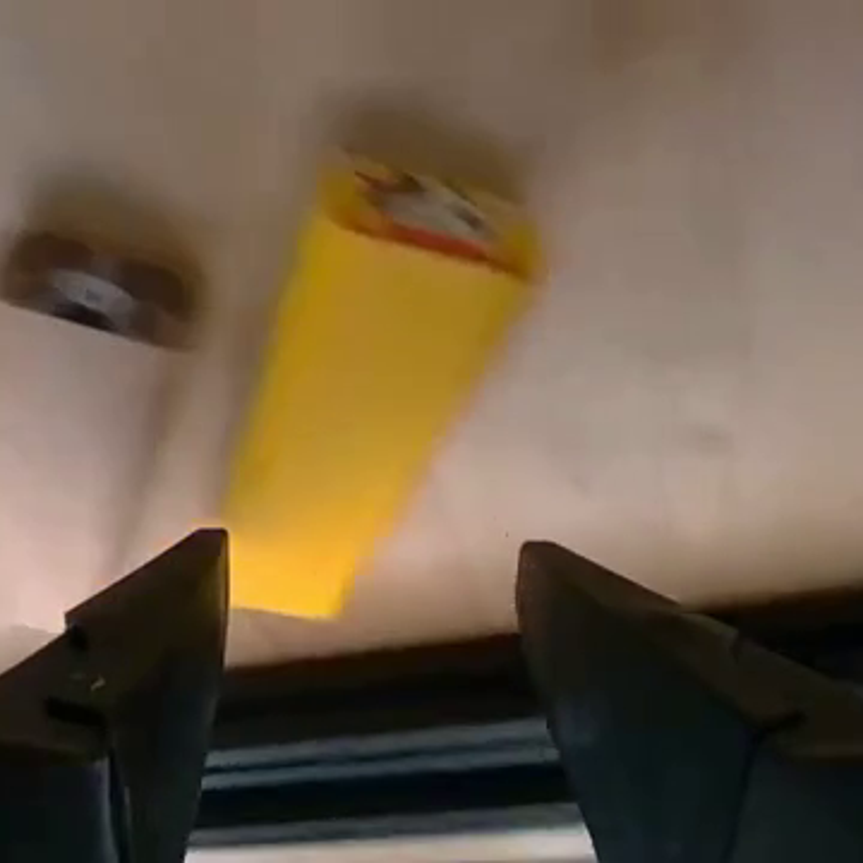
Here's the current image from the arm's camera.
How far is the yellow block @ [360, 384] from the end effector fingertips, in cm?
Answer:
3.1 cm
